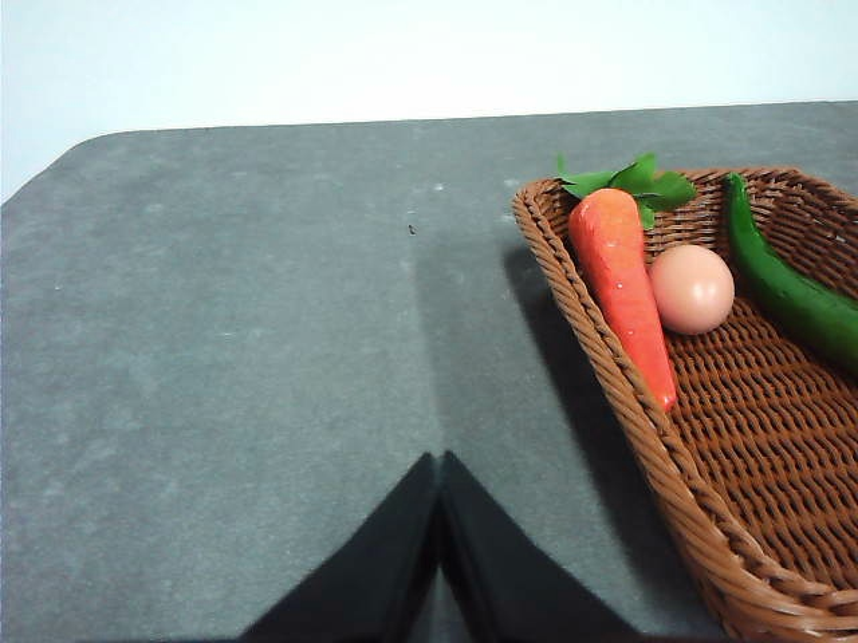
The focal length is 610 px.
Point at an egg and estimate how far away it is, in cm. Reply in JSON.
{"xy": [693, 287], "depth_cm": 31.6}
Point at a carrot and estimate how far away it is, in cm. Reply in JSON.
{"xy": [624, 287], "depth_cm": 31.3}
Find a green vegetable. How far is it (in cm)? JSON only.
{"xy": [791, 287], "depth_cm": 33.2}
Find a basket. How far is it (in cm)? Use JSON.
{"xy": [630, 403], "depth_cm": 21.6}
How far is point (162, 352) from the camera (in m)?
0.35
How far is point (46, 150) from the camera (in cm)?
68.8
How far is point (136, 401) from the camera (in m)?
0.32
